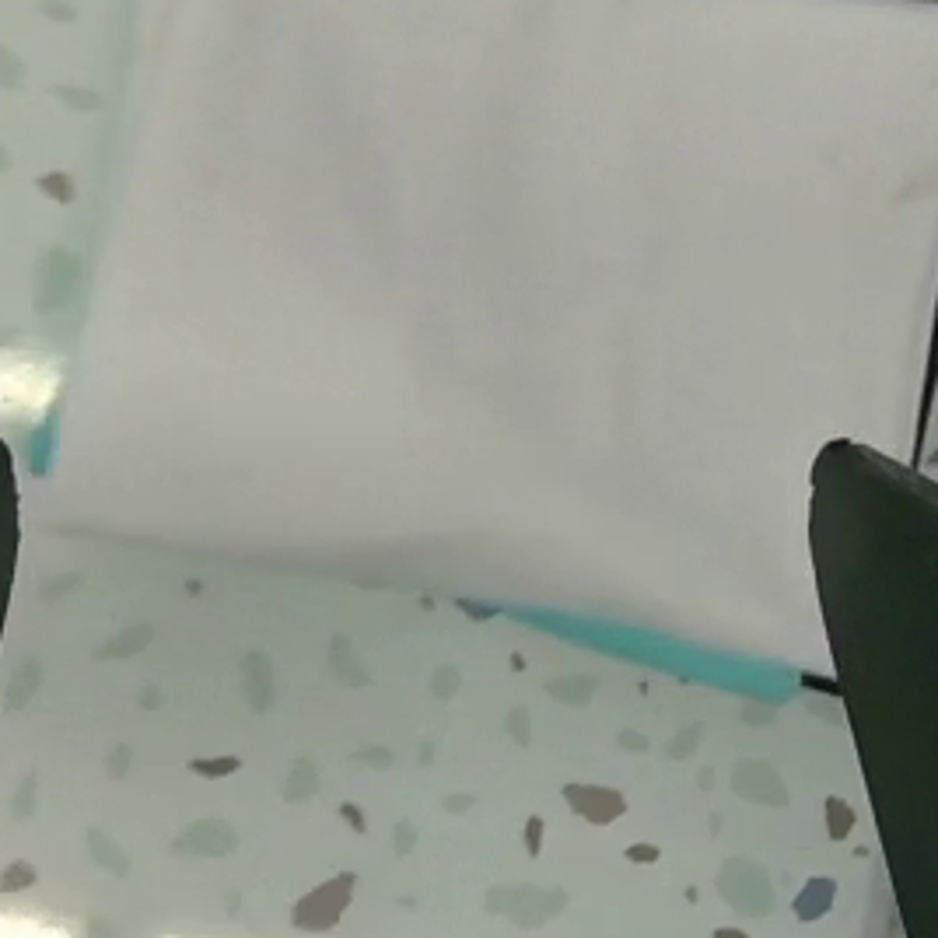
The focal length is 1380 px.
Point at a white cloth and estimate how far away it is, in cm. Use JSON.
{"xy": [523, 239], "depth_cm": 39.3}
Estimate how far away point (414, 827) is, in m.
0.42
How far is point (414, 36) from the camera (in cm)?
39.5
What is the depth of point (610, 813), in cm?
43.6
